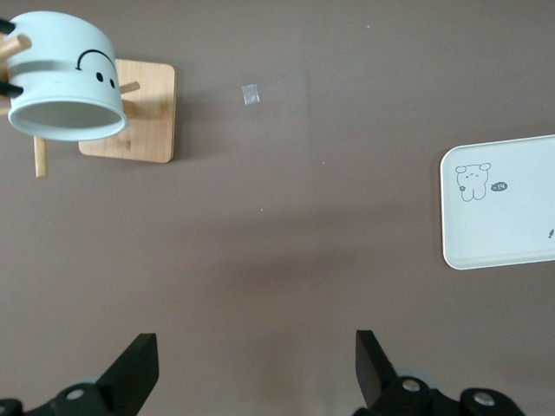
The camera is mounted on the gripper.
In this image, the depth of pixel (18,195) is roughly 60.2 centimeters.
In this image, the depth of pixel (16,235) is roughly 61.7 centimeters.
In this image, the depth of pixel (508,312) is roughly 61.9 centimeters.
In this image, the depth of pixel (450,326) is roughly 62.7 centimeters.
